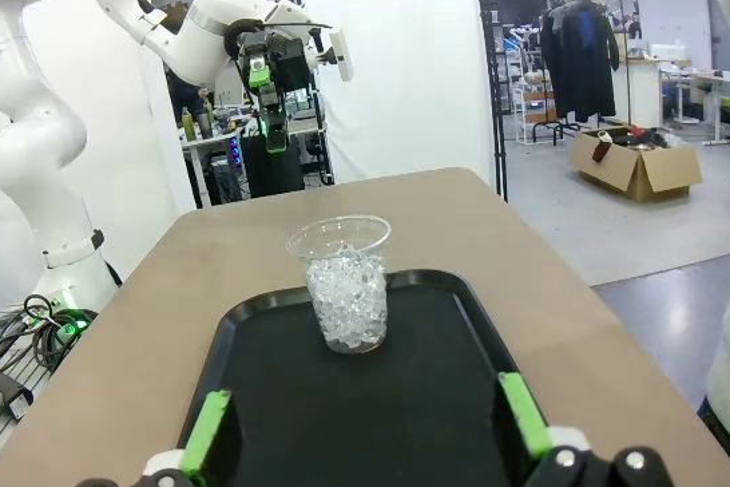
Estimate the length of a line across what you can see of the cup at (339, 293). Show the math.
Real size ≈ 12.7 cm
Opposite edges: (339, 217), (339, 352)
Size in pixels = 352 − 217 = 135 px
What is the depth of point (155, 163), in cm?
188.5
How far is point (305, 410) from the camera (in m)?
0.370
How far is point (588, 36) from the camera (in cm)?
341.4
